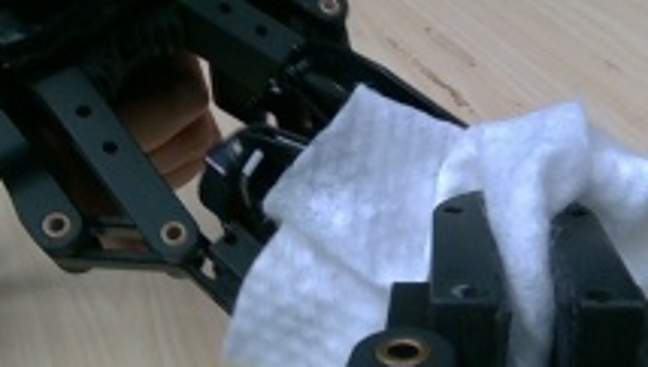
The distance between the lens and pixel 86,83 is 6 in.
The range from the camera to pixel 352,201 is 4 in.
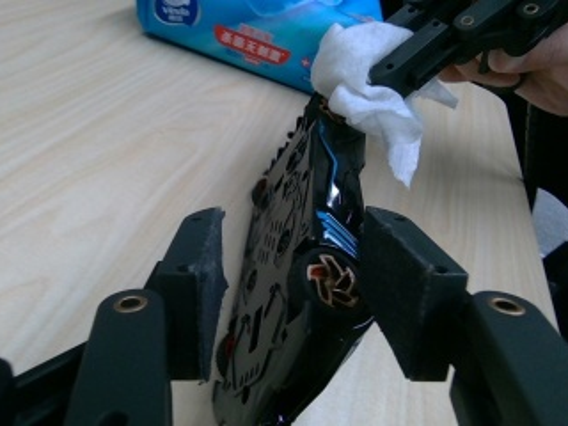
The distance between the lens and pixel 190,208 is 8 in.
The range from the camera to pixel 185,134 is 9 in.
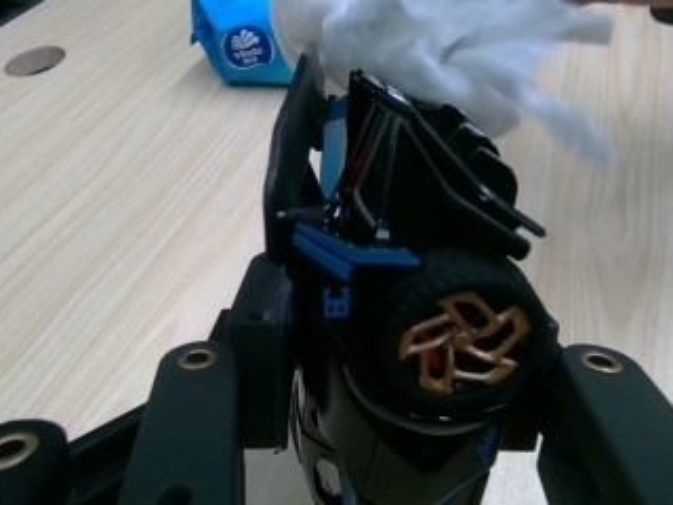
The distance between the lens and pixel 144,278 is 9 in.
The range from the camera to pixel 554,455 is 3 in.
